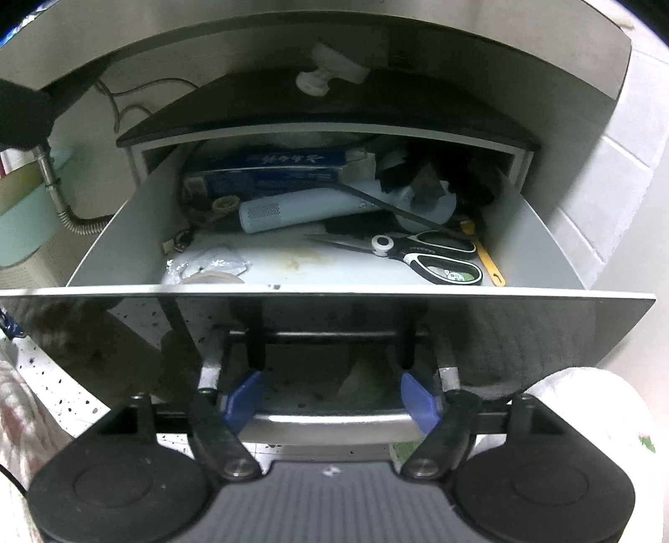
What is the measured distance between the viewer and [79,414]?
573mm

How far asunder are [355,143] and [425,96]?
12.2 centimetres

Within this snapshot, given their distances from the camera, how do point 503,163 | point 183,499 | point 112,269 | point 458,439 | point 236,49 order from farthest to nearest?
point 236,49 → point 503,163 → point 112,269 → point 458,439 → point 183,499

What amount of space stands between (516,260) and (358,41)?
569 millimetres

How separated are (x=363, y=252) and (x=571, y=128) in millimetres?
270

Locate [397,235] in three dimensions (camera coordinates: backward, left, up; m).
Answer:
(-0.343, -0.071, 0.074)

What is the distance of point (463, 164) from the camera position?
28.4 cm

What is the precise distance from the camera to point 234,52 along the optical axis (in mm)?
487

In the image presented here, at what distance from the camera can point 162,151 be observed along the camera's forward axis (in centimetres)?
29.7

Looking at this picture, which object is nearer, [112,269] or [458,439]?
[458,439]

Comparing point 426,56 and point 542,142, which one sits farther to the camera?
point 426,56

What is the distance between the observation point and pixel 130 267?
0.253 m

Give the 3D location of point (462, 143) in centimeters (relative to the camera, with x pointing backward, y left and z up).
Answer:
(-27.8, -13.5, 16.7)

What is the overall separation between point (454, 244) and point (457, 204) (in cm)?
5.2

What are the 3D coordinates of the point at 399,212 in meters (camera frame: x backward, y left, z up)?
(-0.317, -0.068, 0.095)

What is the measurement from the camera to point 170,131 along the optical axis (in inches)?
9.42

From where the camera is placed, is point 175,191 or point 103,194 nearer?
point 175,191

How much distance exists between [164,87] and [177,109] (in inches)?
15.71

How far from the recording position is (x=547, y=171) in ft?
0.867

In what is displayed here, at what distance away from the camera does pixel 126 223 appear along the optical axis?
0.242 meters

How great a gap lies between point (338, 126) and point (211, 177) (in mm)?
188

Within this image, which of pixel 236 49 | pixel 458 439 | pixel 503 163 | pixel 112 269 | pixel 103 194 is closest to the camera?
pixel 458 439

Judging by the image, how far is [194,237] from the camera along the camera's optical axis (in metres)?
0.344
